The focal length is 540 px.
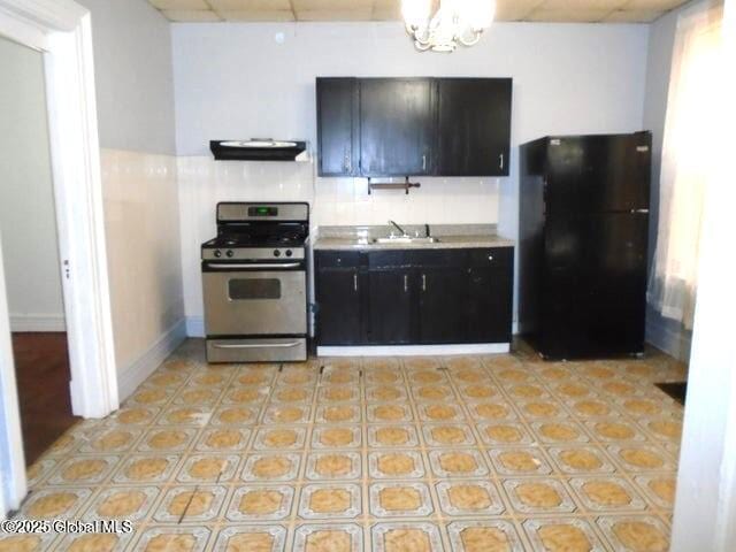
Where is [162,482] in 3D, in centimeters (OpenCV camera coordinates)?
(-95, 95, 247)

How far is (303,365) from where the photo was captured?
4062 mm

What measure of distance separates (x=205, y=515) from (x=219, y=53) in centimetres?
364

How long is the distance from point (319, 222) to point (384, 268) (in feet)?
2.80

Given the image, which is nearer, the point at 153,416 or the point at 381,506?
the point at 381,506

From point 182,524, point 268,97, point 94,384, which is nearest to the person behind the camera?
point 182,524

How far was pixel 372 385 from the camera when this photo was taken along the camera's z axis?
364cm

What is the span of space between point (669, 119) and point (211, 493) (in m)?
3.84

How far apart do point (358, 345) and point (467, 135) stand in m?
1.86

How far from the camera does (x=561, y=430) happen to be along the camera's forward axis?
2959 mm

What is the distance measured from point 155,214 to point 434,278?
7.16 ft

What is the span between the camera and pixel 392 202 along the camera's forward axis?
461 centimetres

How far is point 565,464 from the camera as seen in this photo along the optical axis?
8.54 ft

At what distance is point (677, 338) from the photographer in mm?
4109

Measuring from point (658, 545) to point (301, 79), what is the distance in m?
3.97

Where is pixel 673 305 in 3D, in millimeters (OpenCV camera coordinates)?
(2208, 212, 3877)

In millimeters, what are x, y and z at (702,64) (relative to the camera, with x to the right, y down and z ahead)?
(2181, -1378, 3500)

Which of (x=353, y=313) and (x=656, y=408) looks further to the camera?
(x=353, y=313)

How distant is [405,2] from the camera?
242 centimetres

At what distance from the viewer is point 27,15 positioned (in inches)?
99.4

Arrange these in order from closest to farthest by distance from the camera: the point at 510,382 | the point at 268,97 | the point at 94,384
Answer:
1. the point at 94,384
2. the point at 510,382
3. the point at 268,97

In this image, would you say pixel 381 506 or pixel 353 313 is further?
pixel 353 313

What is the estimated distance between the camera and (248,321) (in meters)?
4.03
